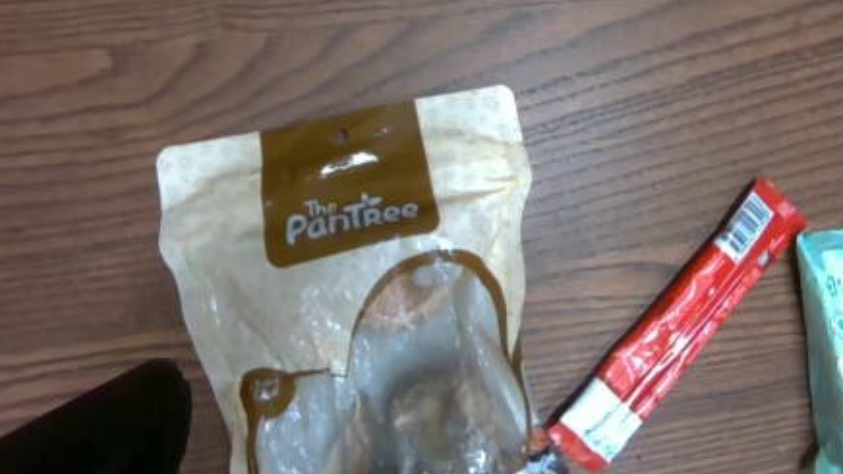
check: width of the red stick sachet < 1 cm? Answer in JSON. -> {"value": false}
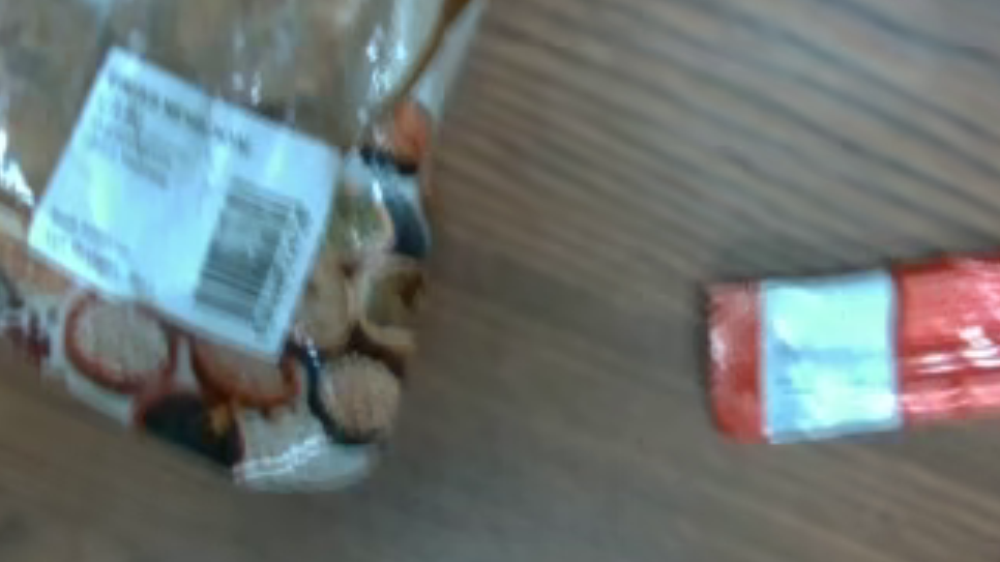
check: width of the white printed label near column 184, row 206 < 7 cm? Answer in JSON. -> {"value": true}
